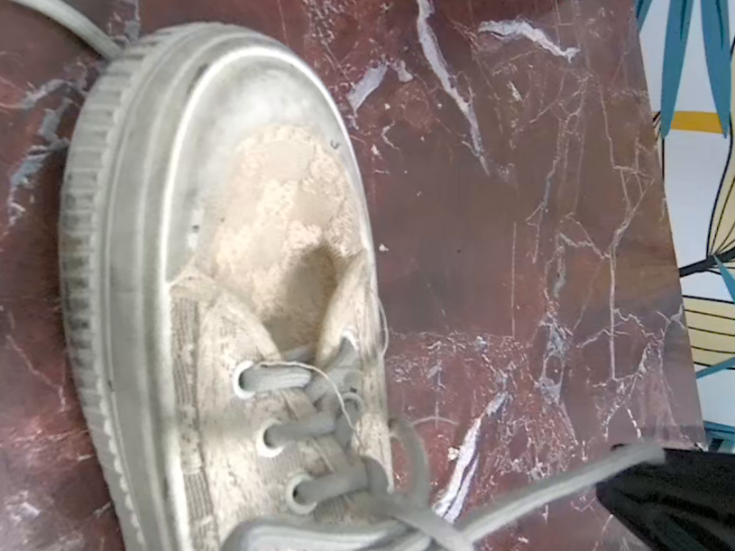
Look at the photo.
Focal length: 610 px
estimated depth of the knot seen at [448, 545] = 5 inches
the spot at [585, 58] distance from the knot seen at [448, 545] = 16 inches
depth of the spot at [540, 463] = 15 inches
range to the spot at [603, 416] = 17 inches
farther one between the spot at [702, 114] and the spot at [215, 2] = The spot at [702, 114]
